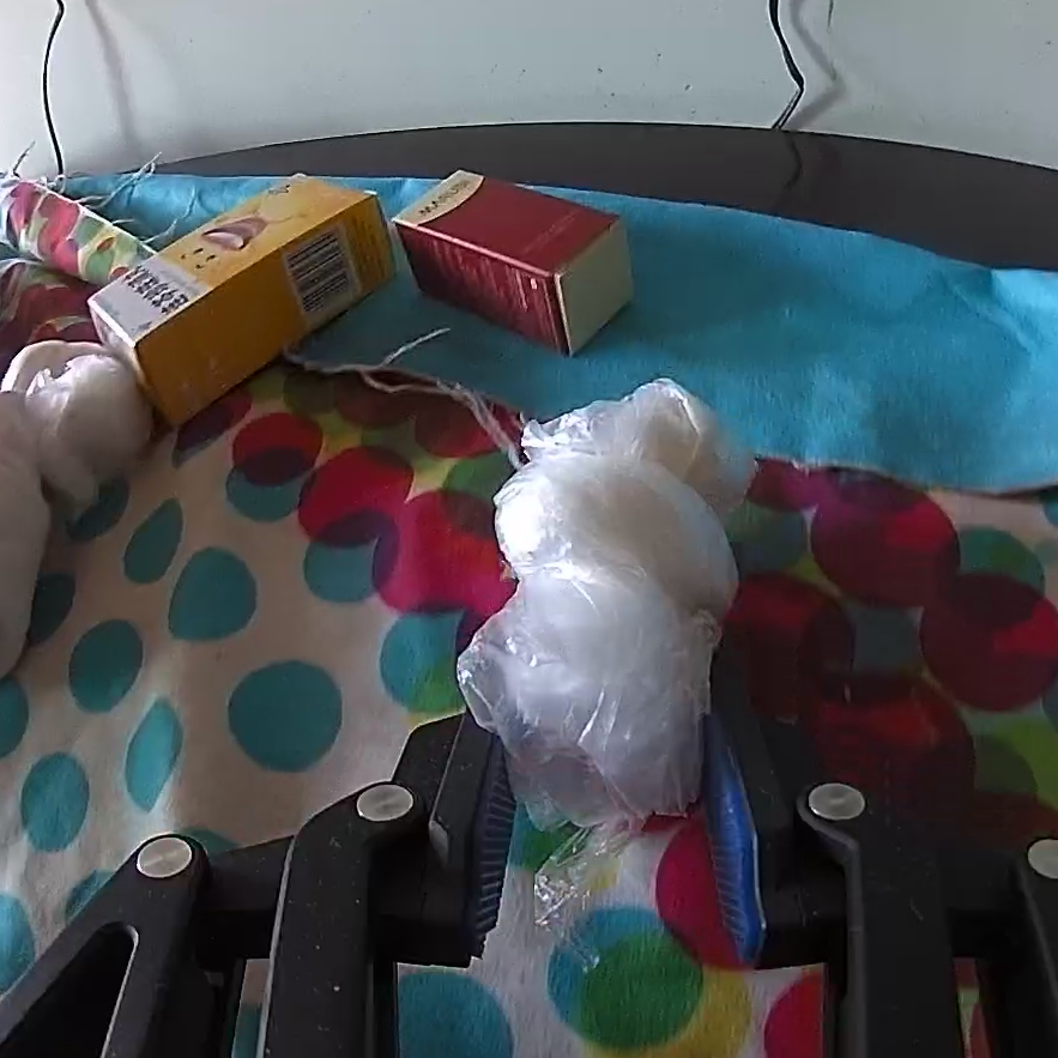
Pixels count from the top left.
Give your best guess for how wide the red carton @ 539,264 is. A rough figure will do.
roughly 4 cm

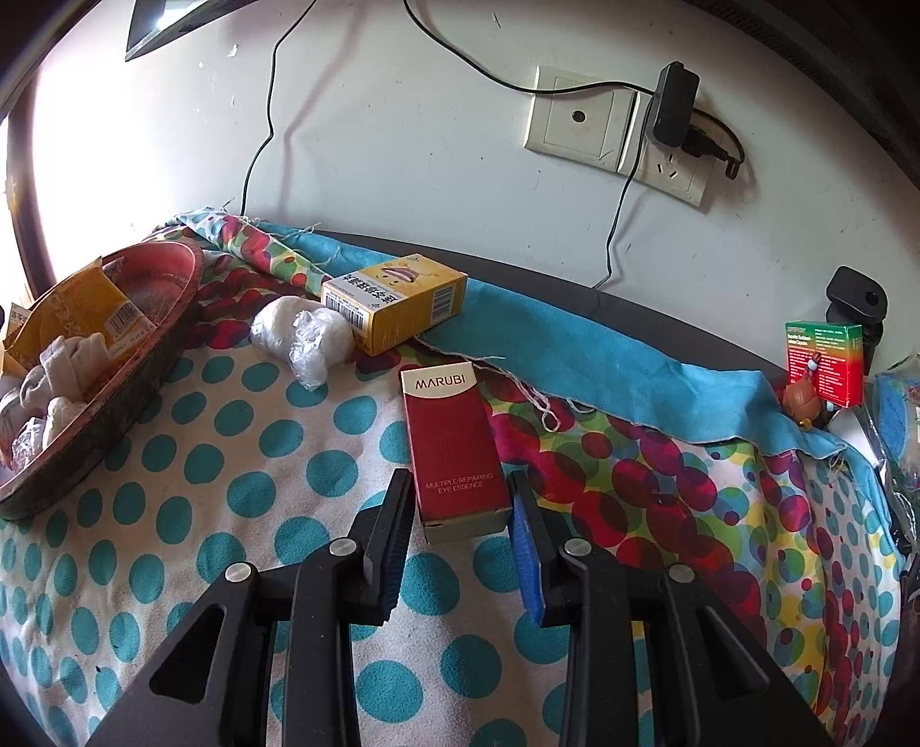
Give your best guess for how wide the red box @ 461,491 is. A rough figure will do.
roughly 3 cm

